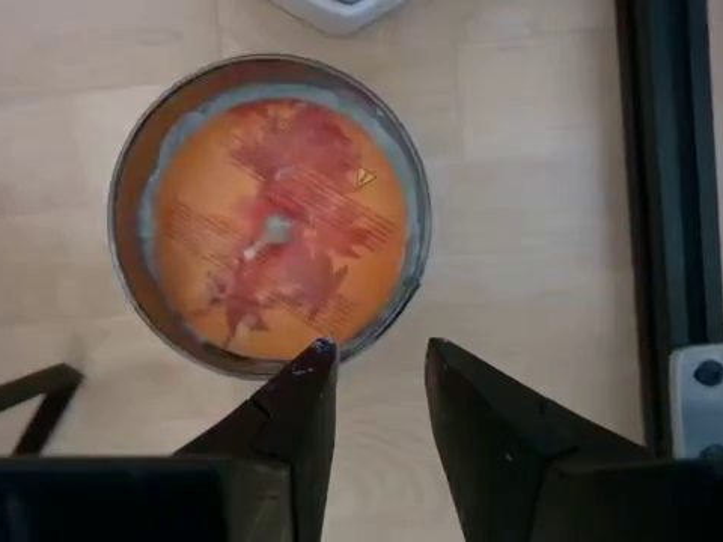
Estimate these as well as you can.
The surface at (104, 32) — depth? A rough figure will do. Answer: approx. 20 cm
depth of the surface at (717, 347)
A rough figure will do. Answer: approx. 19 cm
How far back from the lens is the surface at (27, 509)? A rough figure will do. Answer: approx. 3 cm
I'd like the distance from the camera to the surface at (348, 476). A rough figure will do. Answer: approx. 21 cm
